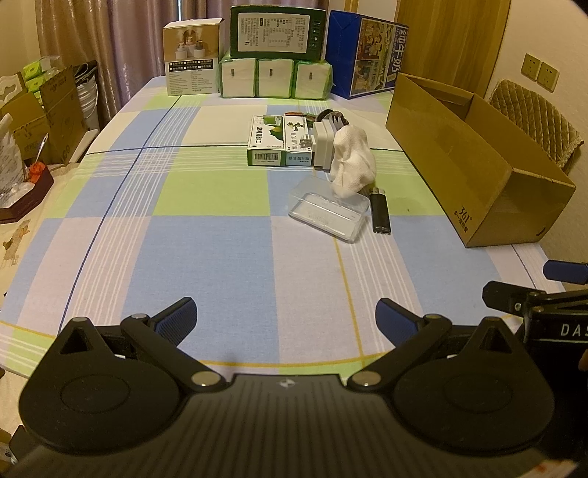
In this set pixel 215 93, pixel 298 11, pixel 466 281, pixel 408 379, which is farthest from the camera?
pixel 215 93

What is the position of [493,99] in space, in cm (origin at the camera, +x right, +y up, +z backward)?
(77.9, 50.6, -72.5)

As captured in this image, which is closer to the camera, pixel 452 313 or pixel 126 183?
pixel 452 313

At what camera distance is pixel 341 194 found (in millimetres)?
340

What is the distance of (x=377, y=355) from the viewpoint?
217 mm

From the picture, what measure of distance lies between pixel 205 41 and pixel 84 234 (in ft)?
1.598

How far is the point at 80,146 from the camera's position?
102.2 cm

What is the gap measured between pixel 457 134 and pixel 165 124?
51.0cm

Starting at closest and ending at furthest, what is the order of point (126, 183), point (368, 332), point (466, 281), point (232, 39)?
1. point (368, 332)
2. point (466, 281)
3. point (126, 183)
4. point (232, 39)

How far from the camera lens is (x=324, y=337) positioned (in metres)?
0.228

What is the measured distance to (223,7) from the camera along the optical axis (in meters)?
1.085

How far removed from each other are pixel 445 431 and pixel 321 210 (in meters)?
0.305

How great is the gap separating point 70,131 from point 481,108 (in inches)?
61.01

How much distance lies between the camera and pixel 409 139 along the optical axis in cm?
44.2

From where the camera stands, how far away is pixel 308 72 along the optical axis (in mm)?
543

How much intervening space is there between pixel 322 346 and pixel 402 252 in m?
0.152

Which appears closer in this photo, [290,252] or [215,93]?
[290,252]

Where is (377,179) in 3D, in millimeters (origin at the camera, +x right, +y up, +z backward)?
(139, 84, -403)

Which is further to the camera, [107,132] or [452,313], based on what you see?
[107,132]

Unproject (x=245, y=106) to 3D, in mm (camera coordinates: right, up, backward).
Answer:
(-89, 274, -544)

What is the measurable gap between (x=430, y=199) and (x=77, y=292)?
0.484m

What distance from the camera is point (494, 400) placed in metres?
0.040

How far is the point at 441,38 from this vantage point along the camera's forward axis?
0.649m
